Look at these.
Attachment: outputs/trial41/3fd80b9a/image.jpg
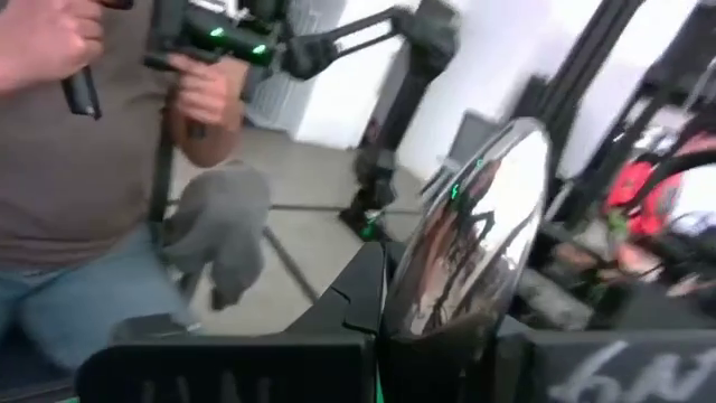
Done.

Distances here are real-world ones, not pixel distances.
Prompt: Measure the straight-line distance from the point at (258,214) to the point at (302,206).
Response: 1.81 metres.

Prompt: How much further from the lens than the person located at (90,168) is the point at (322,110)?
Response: 2.90 metres.

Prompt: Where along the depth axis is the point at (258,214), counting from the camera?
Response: 0.66 metres.

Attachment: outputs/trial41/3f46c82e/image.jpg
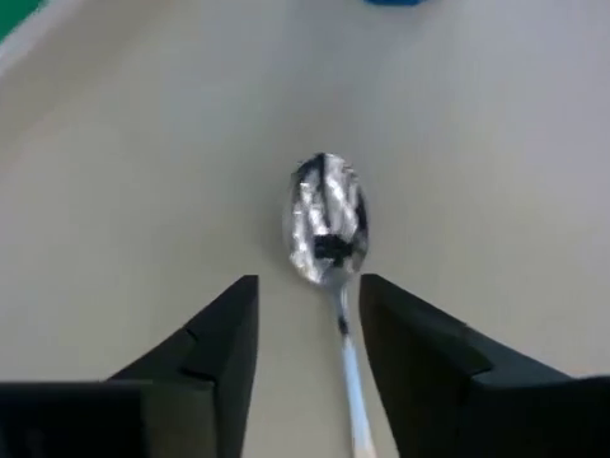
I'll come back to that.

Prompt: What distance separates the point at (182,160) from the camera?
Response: 0.17 metres.

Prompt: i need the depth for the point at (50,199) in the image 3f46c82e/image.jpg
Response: 0.17 metres.

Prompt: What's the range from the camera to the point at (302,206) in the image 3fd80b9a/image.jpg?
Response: 2.47 metres.

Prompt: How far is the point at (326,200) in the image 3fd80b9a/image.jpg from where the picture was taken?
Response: 2.68 metres.

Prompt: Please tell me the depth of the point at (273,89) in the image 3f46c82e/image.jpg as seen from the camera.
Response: 0.17 metres.

